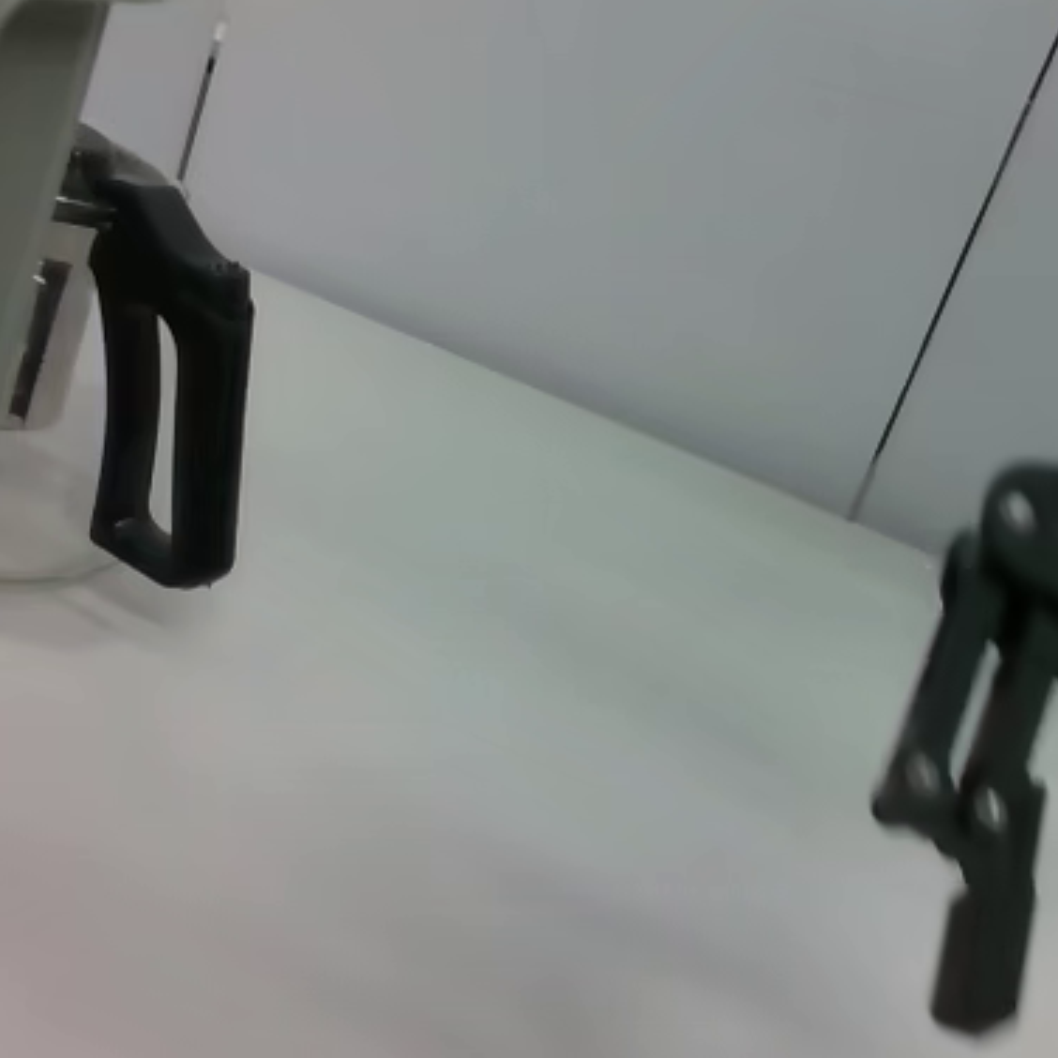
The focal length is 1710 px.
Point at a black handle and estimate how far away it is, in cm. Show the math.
Location: (156, 268)
Edge pixels: (171, 189), (171, 586)
Size in the image = 586 − 189 = 397 px
True size ≈ 10.7 cm
Distance from the camera = focal length × true size ÷ size in the image = 1710 × 10.7 ÷ 397 = 46.1 cm
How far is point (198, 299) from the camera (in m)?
0.45
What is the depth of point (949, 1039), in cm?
43.5
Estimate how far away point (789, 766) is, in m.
0.55
